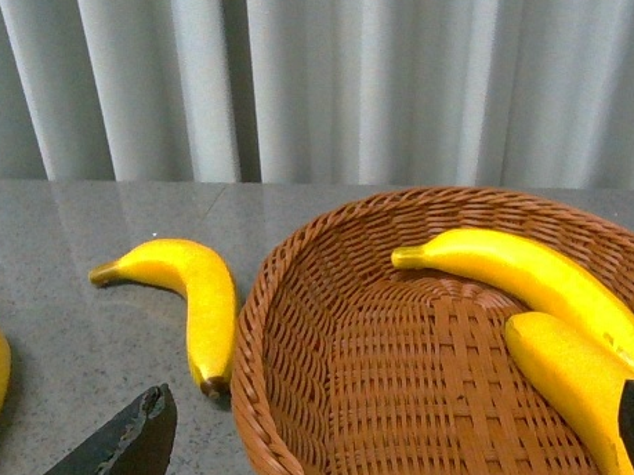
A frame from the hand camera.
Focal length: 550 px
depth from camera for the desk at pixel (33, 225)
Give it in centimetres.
About 55.1 cm

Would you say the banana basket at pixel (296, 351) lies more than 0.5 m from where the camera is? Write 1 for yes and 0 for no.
0

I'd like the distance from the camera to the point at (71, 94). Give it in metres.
About 0.642 m

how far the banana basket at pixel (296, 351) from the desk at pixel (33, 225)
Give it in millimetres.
About 368 mm

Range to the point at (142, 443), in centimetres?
About 8.5 cm

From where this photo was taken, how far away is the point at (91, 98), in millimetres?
About 655 mm

